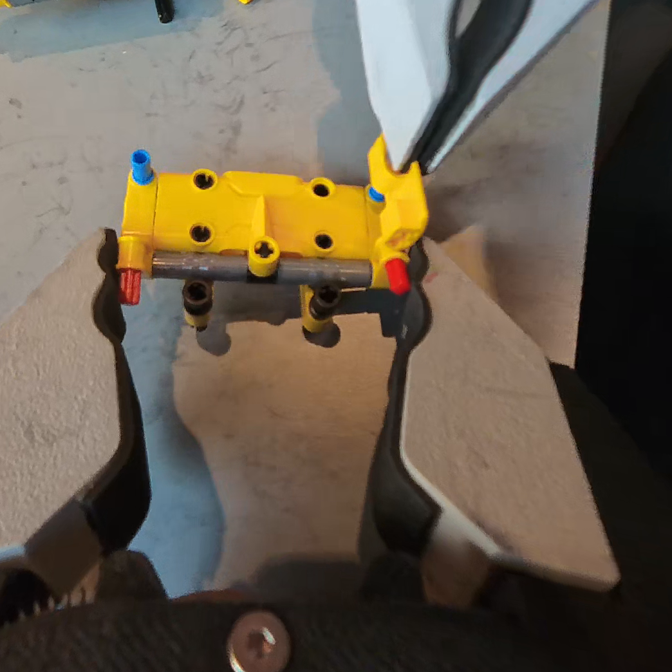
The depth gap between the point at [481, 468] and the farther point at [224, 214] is 53 mm.
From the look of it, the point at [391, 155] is 124 mm from the camera.
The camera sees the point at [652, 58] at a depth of 251 mm.
